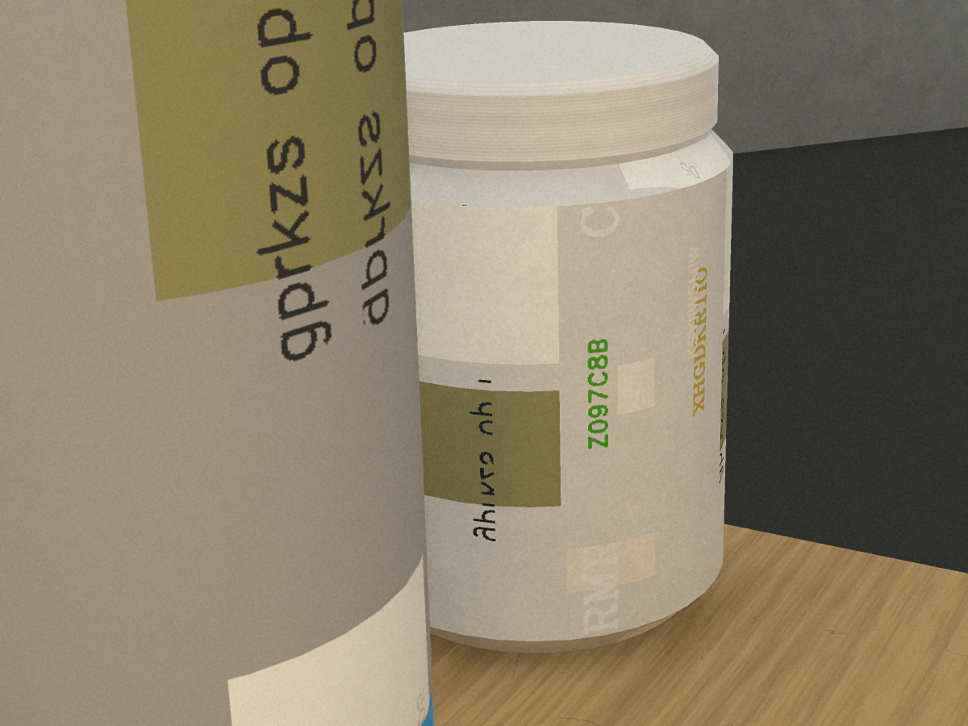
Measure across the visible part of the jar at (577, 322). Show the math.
Real size ≈ 12.2 cm
Edges: (565, 21), (592, 648)
Size in the image = √((592 − 565)² + (648 − 21)²) = 628 px
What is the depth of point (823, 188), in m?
3.691
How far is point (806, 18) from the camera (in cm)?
397.9
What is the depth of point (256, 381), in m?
0.176
